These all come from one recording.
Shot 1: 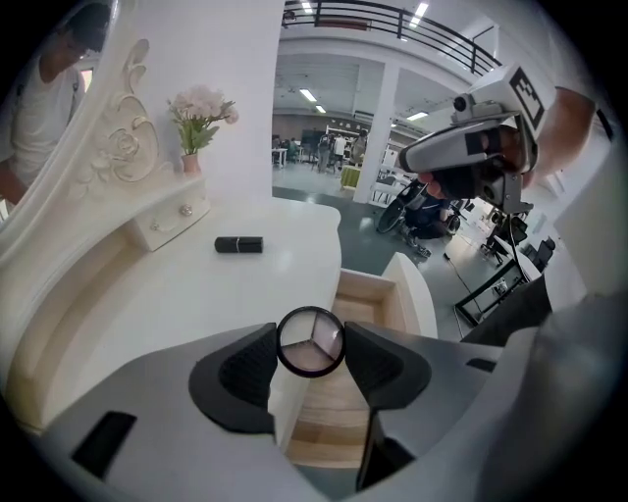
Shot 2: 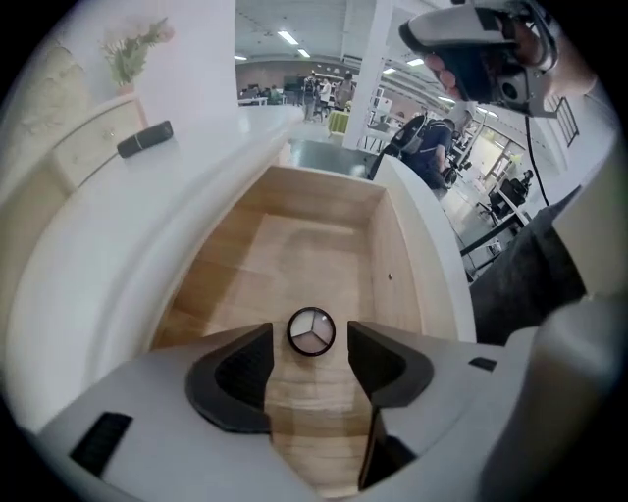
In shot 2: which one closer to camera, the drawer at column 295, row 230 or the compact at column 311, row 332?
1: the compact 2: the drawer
1
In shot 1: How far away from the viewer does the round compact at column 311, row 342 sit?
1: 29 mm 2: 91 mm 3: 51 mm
2
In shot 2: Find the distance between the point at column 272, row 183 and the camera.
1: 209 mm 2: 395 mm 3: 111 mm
1
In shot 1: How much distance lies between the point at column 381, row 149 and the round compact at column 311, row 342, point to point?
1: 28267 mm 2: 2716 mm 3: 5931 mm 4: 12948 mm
2
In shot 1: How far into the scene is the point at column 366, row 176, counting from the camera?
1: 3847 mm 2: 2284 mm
2
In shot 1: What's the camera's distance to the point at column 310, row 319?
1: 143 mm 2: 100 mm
2
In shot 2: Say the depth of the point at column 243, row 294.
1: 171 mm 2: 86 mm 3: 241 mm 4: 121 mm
1
